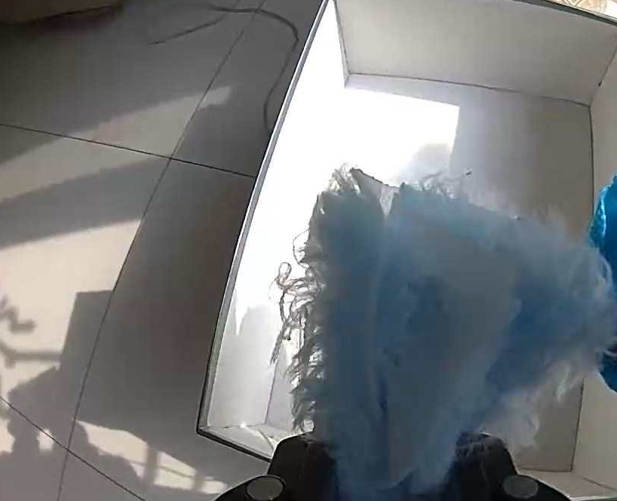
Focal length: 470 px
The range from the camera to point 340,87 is 33.8 centimeters.
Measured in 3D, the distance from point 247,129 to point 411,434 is 101.8 centimeters.
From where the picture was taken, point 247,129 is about 103.3 centimeters away.
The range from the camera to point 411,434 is 7.7 centimeters.
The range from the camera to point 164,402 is 88.6 centimeters.
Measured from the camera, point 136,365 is 92.5 centimeters away.
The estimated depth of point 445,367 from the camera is 7.6 centimeters.
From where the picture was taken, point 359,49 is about 32.6 centimeters away.
